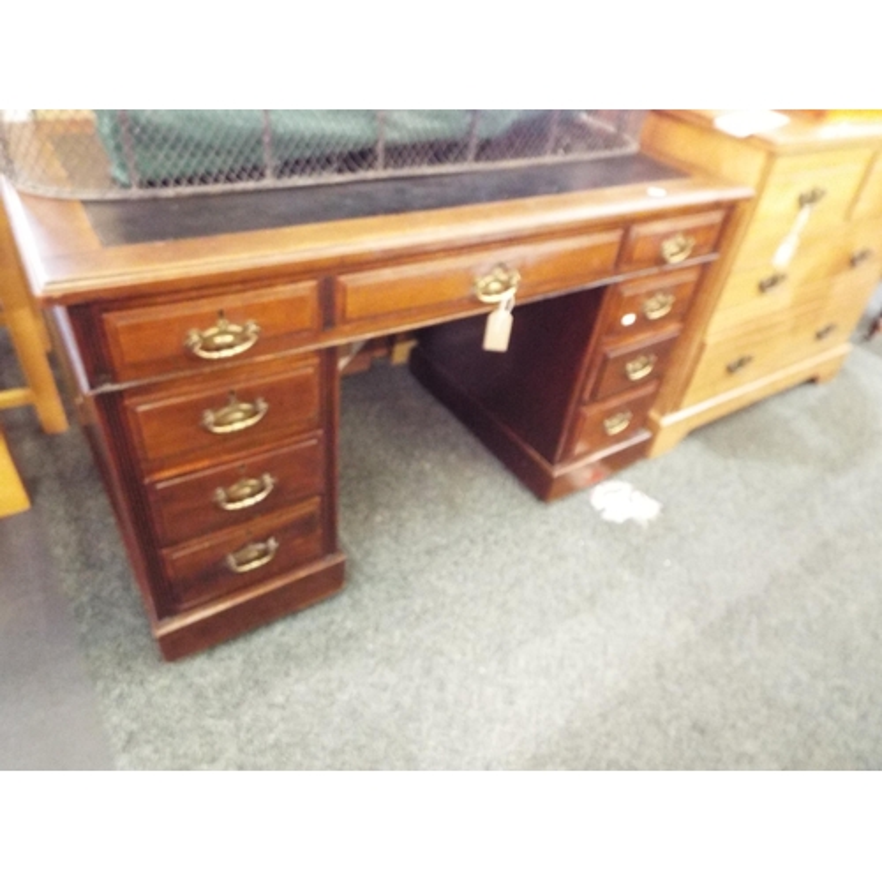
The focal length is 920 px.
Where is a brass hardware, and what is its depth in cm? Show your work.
Pixel: (223, 339)
Edges: (184, 346), (260, 332)
Size in pixels = √((260 - 184)² + (346 - 332)²) = 77 px
Real size ≈ 9.4 cm
Distance = focal length × real size / size in pixels = 920 × 9.4 / 77 = 112.3 cm
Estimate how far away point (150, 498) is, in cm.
120.4
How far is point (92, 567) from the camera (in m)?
1.511
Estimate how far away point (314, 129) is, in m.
1.223
